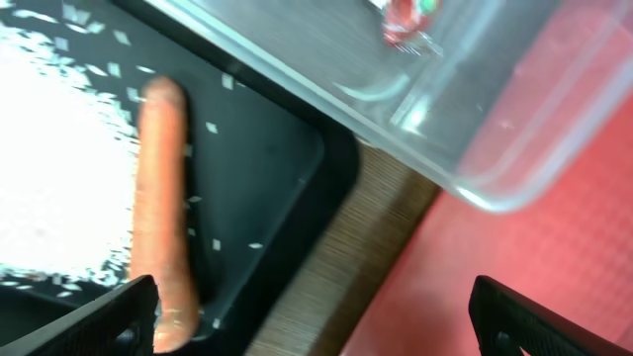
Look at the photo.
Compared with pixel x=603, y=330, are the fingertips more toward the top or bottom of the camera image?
Top
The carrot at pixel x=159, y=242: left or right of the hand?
left
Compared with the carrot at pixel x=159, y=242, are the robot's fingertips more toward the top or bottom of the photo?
Bottom
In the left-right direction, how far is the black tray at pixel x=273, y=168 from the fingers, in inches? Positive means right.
-1.0
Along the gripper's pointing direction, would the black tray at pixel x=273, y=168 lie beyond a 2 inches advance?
Yes
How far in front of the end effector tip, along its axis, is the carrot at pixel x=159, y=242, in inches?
2.4
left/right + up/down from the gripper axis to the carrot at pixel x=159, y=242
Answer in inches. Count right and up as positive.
(-3.1, -1.1)
